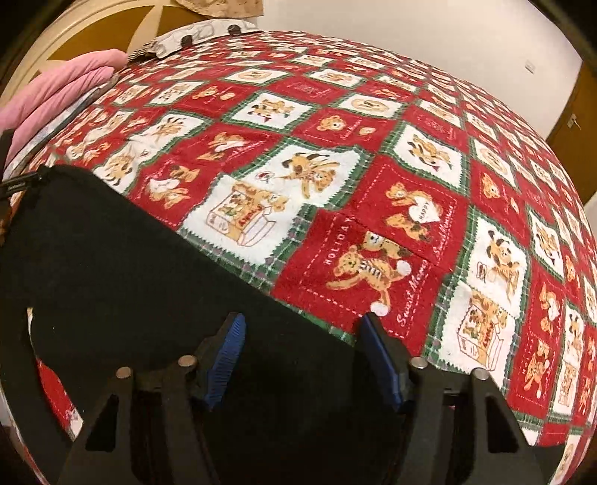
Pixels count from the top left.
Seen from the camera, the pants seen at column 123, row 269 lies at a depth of 11.9 centimetres.
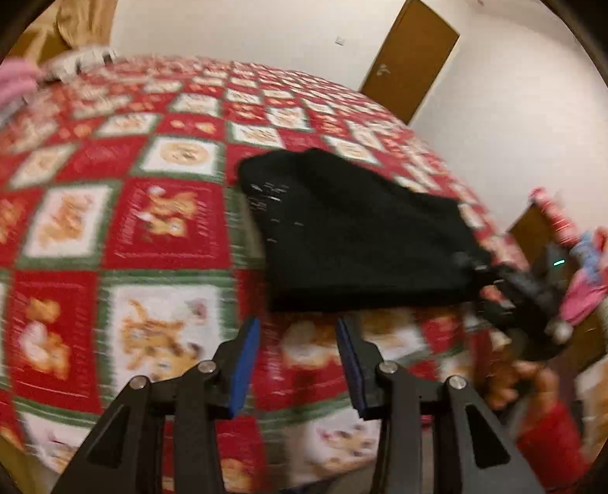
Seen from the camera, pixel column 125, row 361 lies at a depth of 9.5 centimetres.
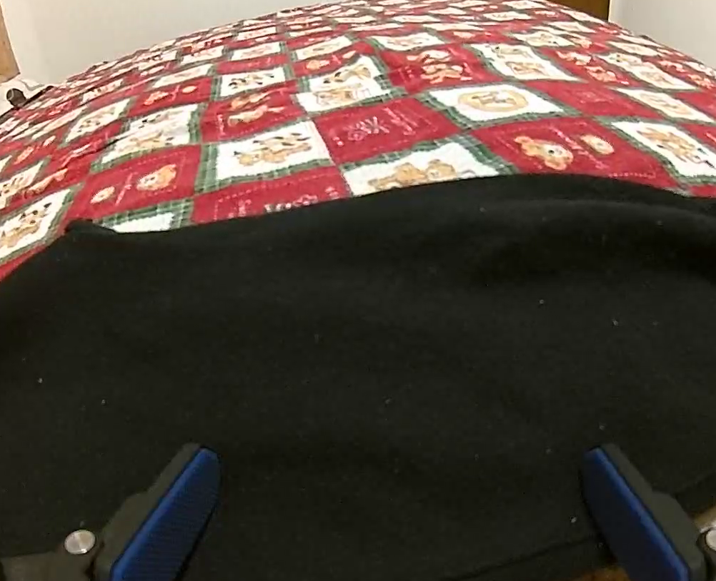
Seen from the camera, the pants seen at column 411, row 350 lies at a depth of 12.2 centimetres.
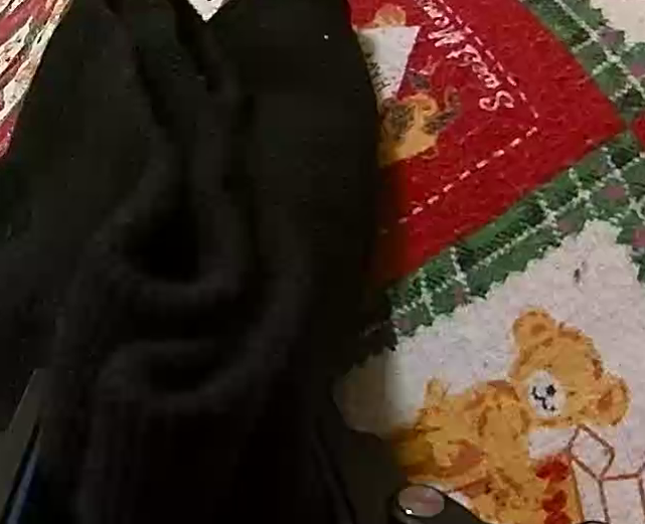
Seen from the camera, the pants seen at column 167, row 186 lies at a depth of 9.4 centimetres.
